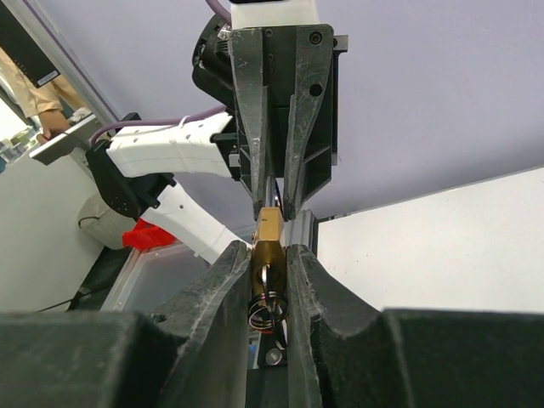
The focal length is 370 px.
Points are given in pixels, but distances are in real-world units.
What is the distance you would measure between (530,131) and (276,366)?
25.48 inches

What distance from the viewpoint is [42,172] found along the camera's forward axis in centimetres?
258.9

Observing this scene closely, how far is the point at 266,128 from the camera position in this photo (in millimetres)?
217

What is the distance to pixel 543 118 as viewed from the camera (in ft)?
2.21

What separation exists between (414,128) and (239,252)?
0.68m

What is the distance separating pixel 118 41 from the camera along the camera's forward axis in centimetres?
67.5

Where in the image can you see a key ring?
(267, 308)

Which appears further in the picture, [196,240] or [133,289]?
[133,289]

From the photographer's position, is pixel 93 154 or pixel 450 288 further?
pixel 450 288

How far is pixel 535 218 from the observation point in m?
0.62

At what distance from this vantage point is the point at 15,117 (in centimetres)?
275.5

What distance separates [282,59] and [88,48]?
610mm

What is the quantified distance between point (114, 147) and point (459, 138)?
628mm

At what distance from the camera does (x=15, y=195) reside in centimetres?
236.2

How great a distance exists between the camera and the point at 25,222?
236.6 centimetres

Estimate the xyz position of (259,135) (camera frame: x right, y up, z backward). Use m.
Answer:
(-0.007, 0.040, -0.214)

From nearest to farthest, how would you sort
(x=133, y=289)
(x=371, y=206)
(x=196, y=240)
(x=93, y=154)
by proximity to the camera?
(x=93, y=154) < (x=196, y=240) < (x=371, y=206) < (x=133, y=289)

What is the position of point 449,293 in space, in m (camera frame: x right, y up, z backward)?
(0.287, -0.145, -0.587)
